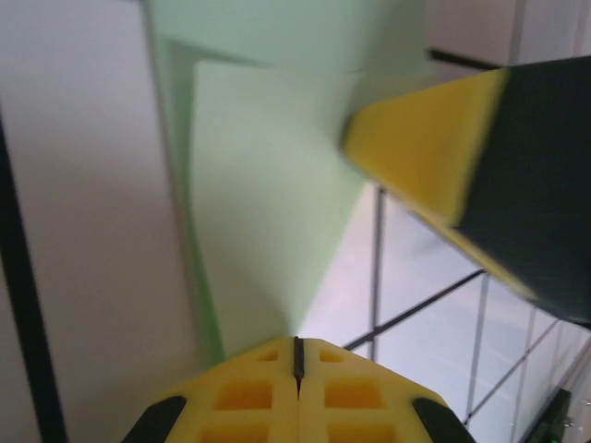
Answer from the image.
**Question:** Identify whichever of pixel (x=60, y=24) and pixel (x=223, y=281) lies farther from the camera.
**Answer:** pixel (x=223, y=281)

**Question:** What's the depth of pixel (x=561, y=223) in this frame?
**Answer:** about 74 mm

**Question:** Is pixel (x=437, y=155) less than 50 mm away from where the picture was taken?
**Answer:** no

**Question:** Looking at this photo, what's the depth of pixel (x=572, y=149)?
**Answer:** about 73 mm

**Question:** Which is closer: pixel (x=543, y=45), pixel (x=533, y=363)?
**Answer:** pixel (x=543, y=45)

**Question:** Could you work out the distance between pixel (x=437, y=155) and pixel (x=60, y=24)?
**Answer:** about 77 mm

